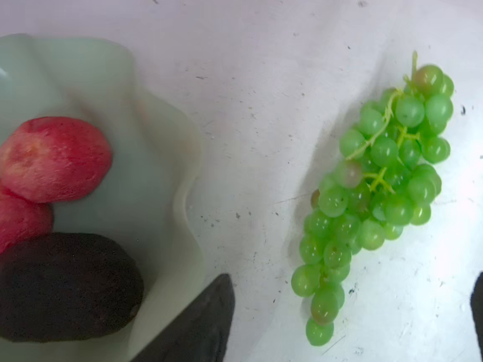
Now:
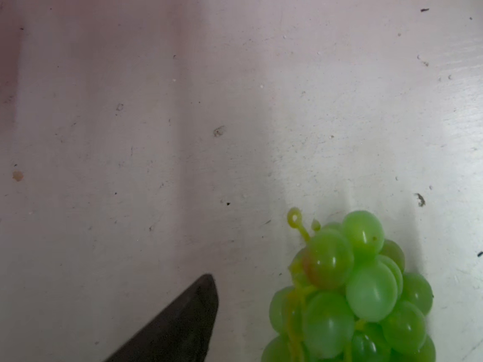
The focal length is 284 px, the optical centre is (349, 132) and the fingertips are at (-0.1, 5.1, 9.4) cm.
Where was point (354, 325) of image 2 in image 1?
[422, 120]
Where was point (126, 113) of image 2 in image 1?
out of view
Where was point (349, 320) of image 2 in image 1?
[422, 115]
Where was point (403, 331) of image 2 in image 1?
[434, 150]
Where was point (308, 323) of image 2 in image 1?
[401, 104]
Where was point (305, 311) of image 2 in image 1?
[402, 101]
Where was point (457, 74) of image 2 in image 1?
out of view
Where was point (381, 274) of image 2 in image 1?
[449, 103]
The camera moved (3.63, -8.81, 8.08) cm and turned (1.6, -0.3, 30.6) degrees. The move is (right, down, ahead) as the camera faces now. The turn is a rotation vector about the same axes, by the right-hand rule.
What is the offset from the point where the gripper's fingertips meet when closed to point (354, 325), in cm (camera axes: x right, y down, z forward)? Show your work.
In image 1: (422, 120)
Lens distortion: small
Without the rotation = (422, 120) rotated by (-1.6, 0.3, -30.6) degrees = (409, 92)
Shift in y = 92 - 325 = -233 px
Pixels from centre = 92 - 132 = -40 px
Depth = (focal length * move down - pixels from centre * move ahead) / shift = (284 * (-8.81) - (-40) * 8.08) / (-233) = (-2502.04 - (-323.2)) / (-233) = -2178.84 / (-233) = 9.4 cm
Right of the camera: about 0.2 cm
Down from the camera: about 6.0 cm
From the fingertips = (right, down, depth) - fingertips = (0.2, 6.0, 9.4) - (-0.1, 5.1, 9.4) = (0.3, 0.9, 0.0) cm
Is that point where the fingertips would close? yes
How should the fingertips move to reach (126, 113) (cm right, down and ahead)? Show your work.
In image 1: out of view, so can't triangulate
Depth by eye: about 17.4 cm
Right of the camera = (x - centre x) * depth / focal length = (126 - 349) * 17.4 / 284 = -13.7 cm
Down from the camera = (y - centre y) * depth / focal length = (113 - 132) * 17.4 / 284 = -1.2 cm
From the fingertips = (right, down, depth) - fingertips = (-13.7, -1.2, 17.4) - (-0.1, 5.1, 9.4) = (-13.6, -6.3, 8.0) cm
Is that point where the fingertips would close? no
